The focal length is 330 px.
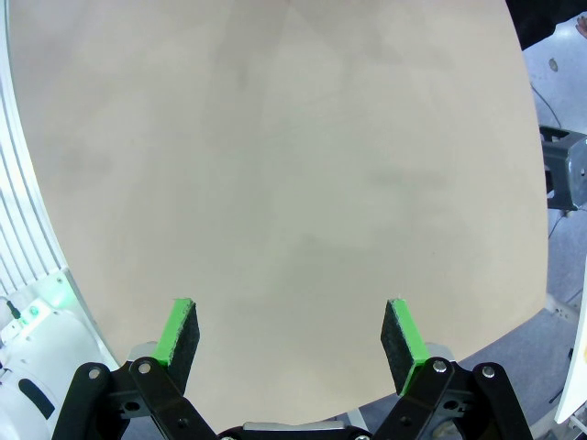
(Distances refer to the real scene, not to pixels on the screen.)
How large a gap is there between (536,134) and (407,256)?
24.9 centimetres

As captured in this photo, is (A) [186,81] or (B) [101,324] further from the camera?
(B) [101,324]

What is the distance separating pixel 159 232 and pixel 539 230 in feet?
1.580

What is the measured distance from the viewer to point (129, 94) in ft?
0.877

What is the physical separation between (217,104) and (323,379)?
0.325m

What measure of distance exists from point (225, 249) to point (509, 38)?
1.406 feet

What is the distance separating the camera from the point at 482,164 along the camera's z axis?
1.107 ft

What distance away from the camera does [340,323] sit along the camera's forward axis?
0.353m

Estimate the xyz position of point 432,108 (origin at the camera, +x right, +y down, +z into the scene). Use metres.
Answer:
(0.146, -0.125, 0.314)

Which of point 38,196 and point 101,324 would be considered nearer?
point 101,324

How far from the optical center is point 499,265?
37.4 centimetres

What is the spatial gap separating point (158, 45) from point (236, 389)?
0.378m

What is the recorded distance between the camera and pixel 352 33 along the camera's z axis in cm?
28.4

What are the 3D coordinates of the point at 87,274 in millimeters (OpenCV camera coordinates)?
(-217, 50, 299)

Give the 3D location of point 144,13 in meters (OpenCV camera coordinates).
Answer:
(-0.144, -0.206, 0.249)

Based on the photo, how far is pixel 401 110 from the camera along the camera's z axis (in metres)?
0.309

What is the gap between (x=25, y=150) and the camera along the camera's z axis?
0.375 metres

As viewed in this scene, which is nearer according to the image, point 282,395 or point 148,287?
point 148,287

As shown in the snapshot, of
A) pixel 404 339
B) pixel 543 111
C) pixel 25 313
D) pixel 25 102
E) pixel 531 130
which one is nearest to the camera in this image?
pixel 404 339

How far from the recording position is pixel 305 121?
0.298 metres

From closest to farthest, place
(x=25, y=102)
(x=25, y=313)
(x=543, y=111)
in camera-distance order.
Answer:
(x=25, y=102) < (x=25, y=313) < (x=543, y=111)

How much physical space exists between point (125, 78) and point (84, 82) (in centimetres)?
4.5

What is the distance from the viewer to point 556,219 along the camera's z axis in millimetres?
1369
